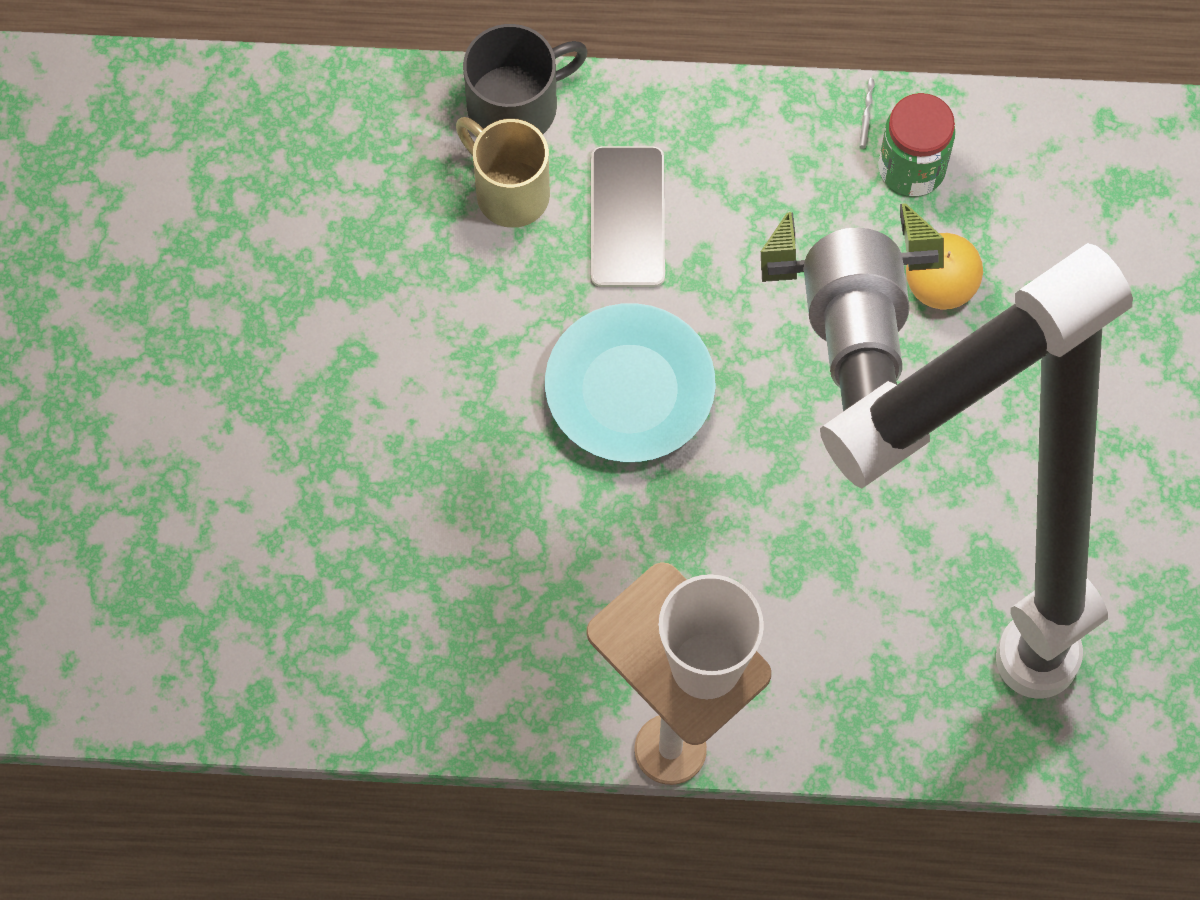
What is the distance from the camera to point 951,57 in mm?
3623

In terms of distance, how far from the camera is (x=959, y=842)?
329.2cm

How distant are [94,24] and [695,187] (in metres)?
1.09

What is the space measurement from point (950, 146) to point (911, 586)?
41.0cm

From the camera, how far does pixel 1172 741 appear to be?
2.66m

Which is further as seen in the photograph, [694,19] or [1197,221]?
[694,19]

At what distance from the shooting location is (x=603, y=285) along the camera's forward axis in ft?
9.21

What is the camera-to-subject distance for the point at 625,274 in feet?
9.21

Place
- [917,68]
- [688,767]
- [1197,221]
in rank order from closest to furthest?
[688,767]
[1197,221]
[917,68]

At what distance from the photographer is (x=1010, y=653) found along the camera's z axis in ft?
8.70

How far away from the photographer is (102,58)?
9.492ft

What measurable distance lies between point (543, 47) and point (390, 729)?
2.155 feet

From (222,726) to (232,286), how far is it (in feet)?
1.39

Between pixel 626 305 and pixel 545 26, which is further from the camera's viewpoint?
pixel 545 26

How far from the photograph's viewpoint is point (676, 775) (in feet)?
8.67

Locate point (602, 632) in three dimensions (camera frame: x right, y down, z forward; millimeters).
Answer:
(2, 144, 2373)

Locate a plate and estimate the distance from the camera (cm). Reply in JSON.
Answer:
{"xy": [630, 382], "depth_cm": 277.3}

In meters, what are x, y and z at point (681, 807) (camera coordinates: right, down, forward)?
(0.090, 0.393, 3.306)

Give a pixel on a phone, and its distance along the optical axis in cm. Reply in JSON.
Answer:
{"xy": [627, 217], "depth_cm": 282.6}
